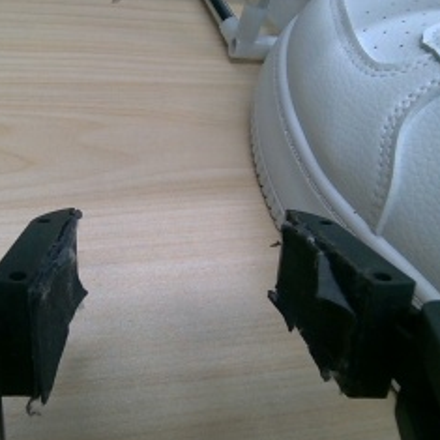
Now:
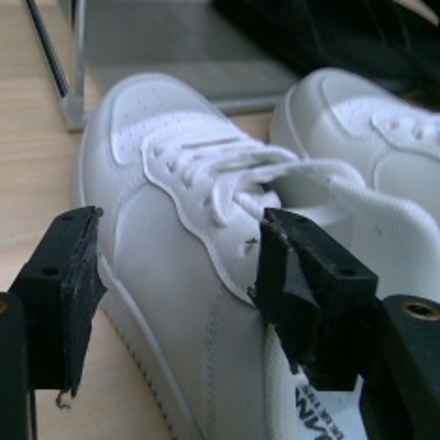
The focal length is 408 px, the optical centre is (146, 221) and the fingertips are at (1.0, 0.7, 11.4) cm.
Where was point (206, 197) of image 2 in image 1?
out of view
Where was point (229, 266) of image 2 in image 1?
out of view
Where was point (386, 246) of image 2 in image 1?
out of view
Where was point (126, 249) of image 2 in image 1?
[415, 185]
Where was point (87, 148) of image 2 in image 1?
[294, 61]
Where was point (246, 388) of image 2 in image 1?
out of view
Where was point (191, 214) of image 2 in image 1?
out of view
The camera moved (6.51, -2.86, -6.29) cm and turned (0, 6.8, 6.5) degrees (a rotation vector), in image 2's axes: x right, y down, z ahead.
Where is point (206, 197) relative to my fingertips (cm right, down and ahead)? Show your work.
Match in image 1: out of view, so can't triangulate
Estimated depth: about 15.2 cm
Right of the camera = (x - centre x) * depth / focal length = (206 - 146) * 15.2 / 408 = 2.2 cm
Down from the camera = (y - centre y) * depth / focal length = (197 - 221) * 15.2 / 408 = -0.9 cm
Offset = (right, down, depth) - fingertips = (2.2, -0.9, 15.2) - (1.0, 0.7, 11.4) = (1.2, -1.6, 3.8) cm
Is that point where the fingertips would close? no
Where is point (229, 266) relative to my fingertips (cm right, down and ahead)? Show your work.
Match in image 1: out of view, so can't triangulate
Estimated depth: about 12.3 cm
Right of the camera = (x - centre x) * depth / focal length = (229 - 146) * 12.3 / 408 = 2.5 cm
Down from the camera = (y - centre y) * depth / focal length = (266 - 221) * 12.3 / 408 = 1.4 cm
Offset = (right, down, depth) - fingertips = (2.5, 1.4, 12.3) - (1.0, 0.7, 11.4) = (1.5, 0.7, 0.9) cm
Is that point where the fingertips would close? maybe
